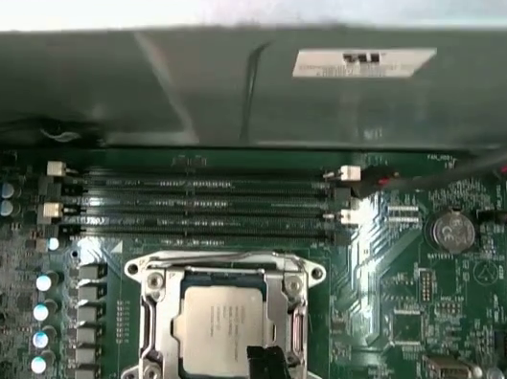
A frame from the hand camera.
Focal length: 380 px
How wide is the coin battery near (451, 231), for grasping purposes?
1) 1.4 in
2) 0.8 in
2
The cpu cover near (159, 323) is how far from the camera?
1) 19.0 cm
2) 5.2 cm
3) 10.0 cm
1
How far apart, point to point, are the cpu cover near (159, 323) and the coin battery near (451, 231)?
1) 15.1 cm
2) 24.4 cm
1
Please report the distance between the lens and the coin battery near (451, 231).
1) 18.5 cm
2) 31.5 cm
1
